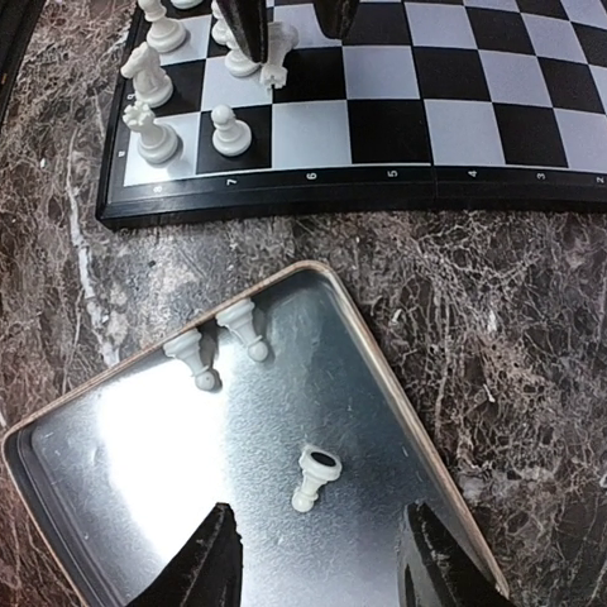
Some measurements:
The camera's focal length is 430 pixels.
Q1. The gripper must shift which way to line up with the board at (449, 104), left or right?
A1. right

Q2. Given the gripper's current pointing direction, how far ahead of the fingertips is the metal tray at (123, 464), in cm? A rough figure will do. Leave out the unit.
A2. 6

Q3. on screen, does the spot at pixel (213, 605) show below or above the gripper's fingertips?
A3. below

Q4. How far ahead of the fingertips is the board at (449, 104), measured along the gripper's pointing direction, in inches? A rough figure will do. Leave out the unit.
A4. 5

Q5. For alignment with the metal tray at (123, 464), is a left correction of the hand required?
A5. yes

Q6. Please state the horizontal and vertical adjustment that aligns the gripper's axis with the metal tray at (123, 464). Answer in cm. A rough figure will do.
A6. left by 8, then down by 4

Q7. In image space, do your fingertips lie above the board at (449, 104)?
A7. no

